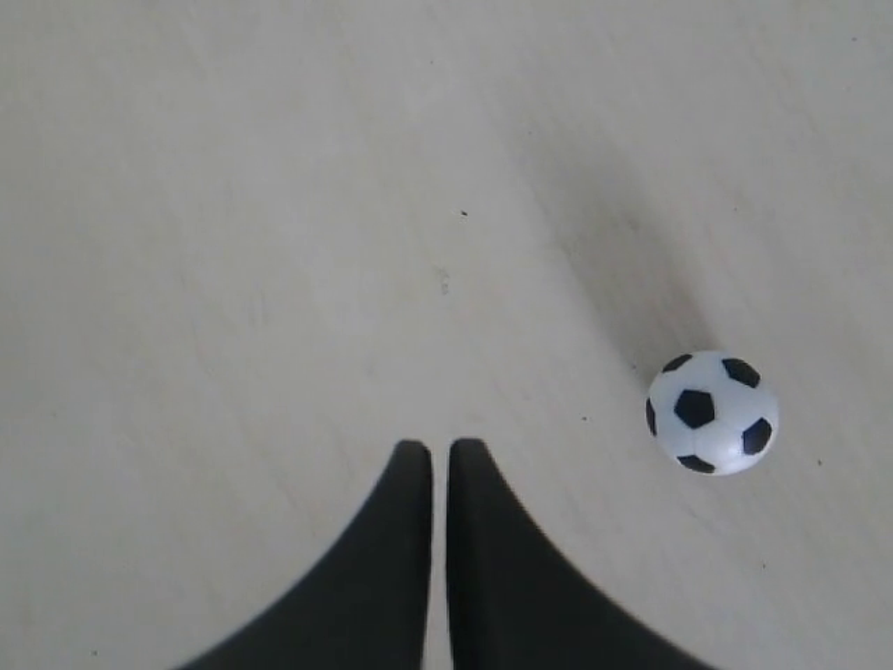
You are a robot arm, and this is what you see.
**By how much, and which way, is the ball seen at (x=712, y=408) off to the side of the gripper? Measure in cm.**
About 7.2 cm right.

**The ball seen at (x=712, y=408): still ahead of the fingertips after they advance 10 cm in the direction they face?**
no

